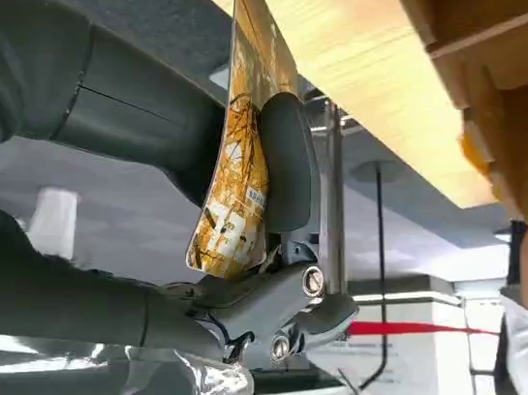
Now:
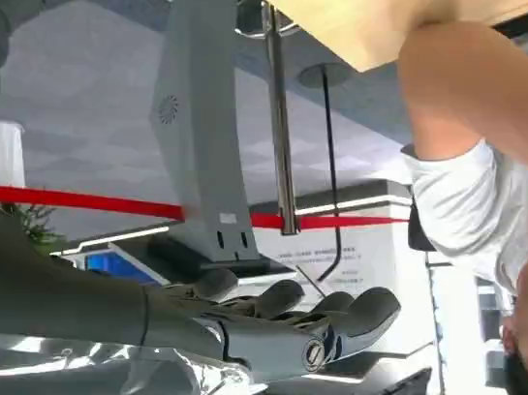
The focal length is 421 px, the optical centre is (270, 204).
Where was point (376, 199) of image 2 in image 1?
[419, 295]
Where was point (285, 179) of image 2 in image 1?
[339, 280]
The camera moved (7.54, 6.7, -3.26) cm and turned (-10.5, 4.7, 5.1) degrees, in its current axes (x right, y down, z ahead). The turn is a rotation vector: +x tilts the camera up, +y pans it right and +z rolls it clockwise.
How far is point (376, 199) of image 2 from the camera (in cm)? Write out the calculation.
In image 1: (419, 295)
Lens distortion: small
With the camera's turn undone = (419, 295) rotated by (10.5, -4.7, -5.1) degrees = (382, 204)
Shift in x = 382 - 376 = 6 px, too small to triangulate
Depth ≈ 528.9 cm
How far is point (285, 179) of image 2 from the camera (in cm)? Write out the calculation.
In image 1: (339, 280)
Lens distortion: small
With the camera's turn undone = (339, 280) rotated by (10.5, -4.7, -5.1) degrees = (306, 197)
Shift in x = 306 - 285 = 21 px
Pixels from centre = 306 - 270 = 36 px
Depth = (focal length · move right - pixels from centre · move ahead) / shift = (421 · 7.54 - 36 · (-3.26)) / 21 = (3174.34 - (-117.36)) / 21 = 3291.7 / 21 = 156.7 cm
